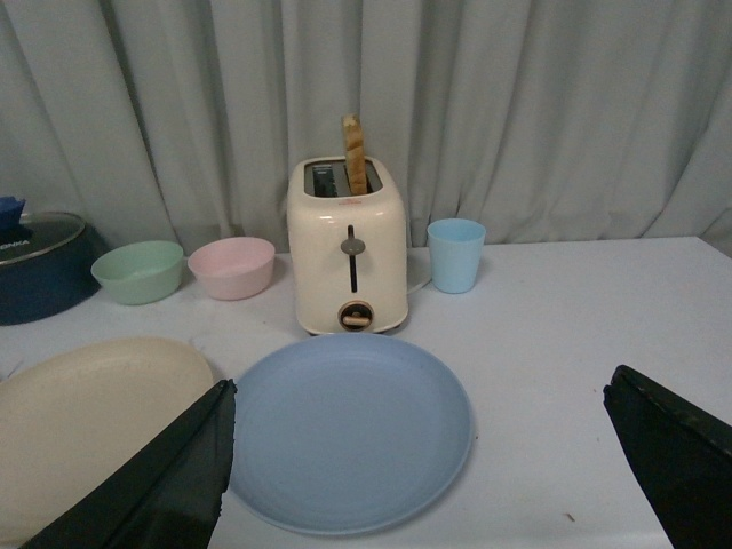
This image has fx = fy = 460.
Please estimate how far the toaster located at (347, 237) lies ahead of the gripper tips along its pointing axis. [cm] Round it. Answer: 34
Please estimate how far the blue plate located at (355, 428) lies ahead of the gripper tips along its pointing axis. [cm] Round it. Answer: 22
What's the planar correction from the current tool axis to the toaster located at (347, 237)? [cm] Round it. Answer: left: 3 / down: 12
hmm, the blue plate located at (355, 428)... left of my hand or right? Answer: left
